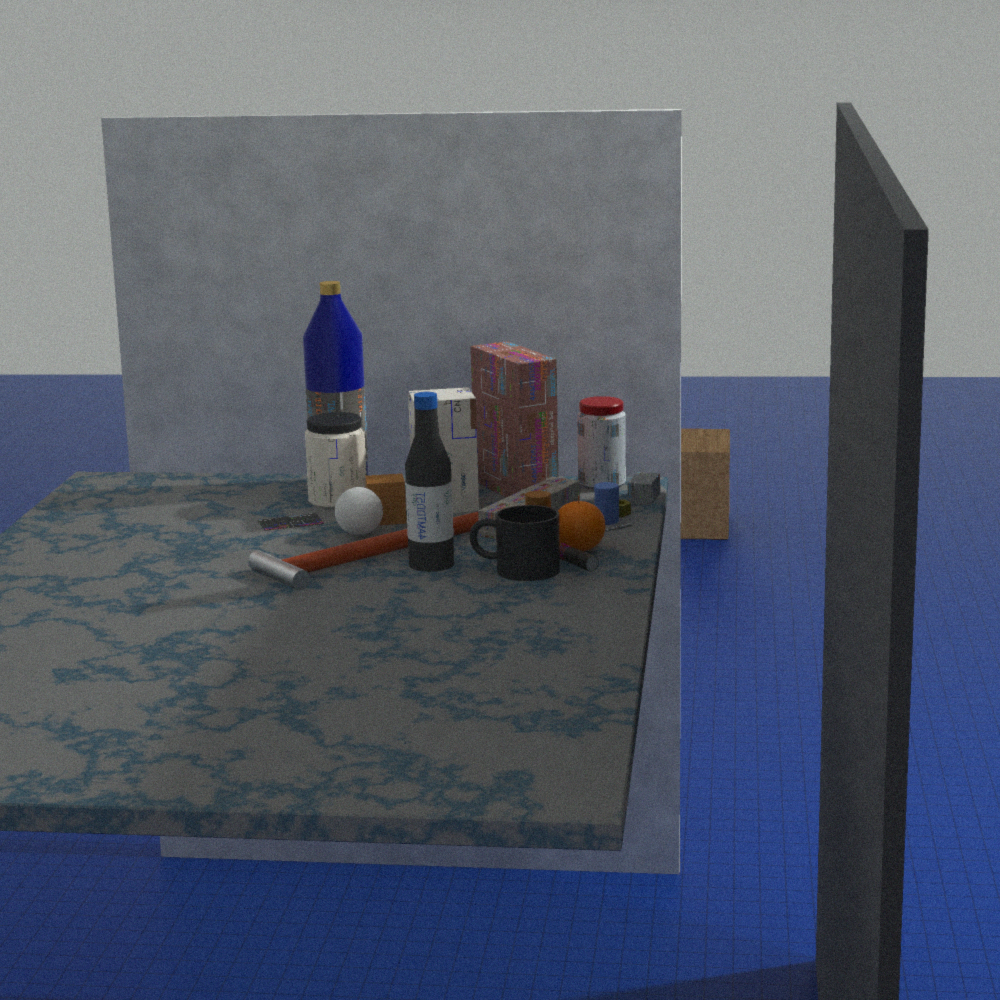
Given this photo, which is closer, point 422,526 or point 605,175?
point 422,526

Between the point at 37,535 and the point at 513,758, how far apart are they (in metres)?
1.041

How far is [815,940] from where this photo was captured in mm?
3202

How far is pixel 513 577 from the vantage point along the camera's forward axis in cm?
247.8

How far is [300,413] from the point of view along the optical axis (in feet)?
10.754

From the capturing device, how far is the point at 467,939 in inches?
127.30

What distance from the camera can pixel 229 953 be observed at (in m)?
3.208

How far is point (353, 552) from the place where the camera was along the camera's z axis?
255.3 cm

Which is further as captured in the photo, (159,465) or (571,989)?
(159,465)

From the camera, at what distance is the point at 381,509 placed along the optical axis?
2666 mm

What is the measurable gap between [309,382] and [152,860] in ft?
3.738

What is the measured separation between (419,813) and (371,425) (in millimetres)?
1508

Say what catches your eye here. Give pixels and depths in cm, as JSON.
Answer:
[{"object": "jar", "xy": [601, 441], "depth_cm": 283.9}, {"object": "ball", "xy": [358, 511], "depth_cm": 264.3}]

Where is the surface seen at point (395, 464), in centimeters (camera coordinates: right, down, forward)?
(-17.8, -6.0, 328.3)

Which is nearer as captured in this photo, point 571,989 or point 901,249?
point 901,249

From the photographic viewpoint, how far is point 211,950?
3.219 metres

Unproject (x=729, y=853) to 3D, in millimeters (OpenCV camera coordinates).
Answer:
(418, 644, 3510)

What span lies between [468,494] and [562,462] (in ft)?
1.661
